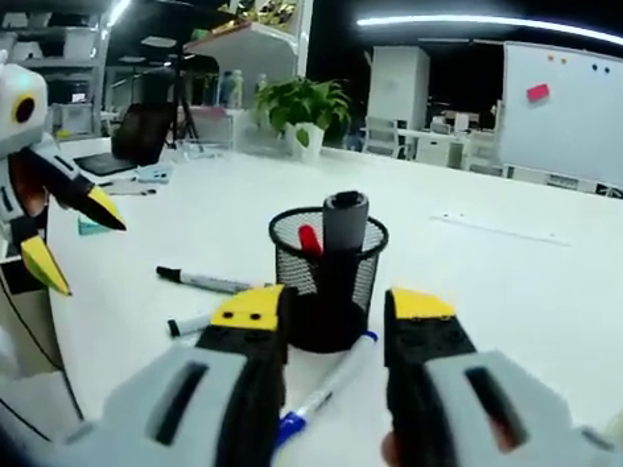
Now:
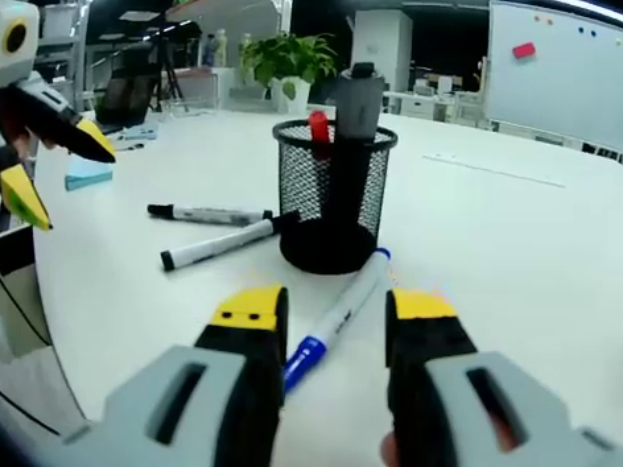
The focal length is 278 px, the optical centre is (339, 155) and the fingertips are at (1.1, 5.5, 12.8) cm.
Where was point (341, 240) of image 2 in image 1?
[333, 319]
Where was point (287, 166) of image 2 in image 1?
[282, 263]
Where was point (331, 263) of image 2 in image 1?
[323, 339]
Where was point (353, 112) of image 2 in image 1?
[337, 235]
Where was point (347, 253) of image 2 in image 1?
[338, 332]
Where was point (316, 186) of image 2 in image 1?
[310, 276]
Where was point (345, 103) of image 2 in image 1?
[329, 227]
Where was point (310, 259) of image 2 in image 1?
[304, 336]
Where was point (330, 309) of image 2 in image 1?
[316, 388]
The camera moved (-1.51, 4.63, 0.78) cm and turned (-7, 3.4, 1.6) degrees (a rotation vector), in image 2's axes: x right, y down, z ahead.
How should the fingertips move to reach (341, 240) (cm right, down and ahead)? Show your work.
Same point in image 1: (333, 319)
Lens distortion: too large to triangulate
Depth by eye ≈ 18.0 cm
Right of the camera ≈ 0.1 cm
Down from the camera ≈ 5.7 cm
From the fingertips = (right, down, depth) − fingertips = (0.1, 5.7, 18.0) − (1.1, 5.5, 12.8) = (-1.0, 0.2, 5.2) cm
Would closing now pinch that exact spot? no
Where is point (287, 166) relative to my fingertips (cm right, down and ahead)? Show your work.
Same point in image 1: (282, 263)
Lens distortion: too large to triangulate
Depth by eye ≈ 17.8 cm
Right of the camera = (x − centre x) × depth / focal length = (287 − 339) × 17.8 / 278 = -3.3 cm
Down from the camera = (y − centre y) × depth / focal length = (166 − 155) × 17.8 / 278 = 0.7 cm
From the fingertips = (right, down, depth) − fingertips = (-3.3, 0.7, 17.8) − (1.1, 5.5, 12.8) = (-4.4, -4.8, 5.0) cm
Would closing now pinch that exact spot? no
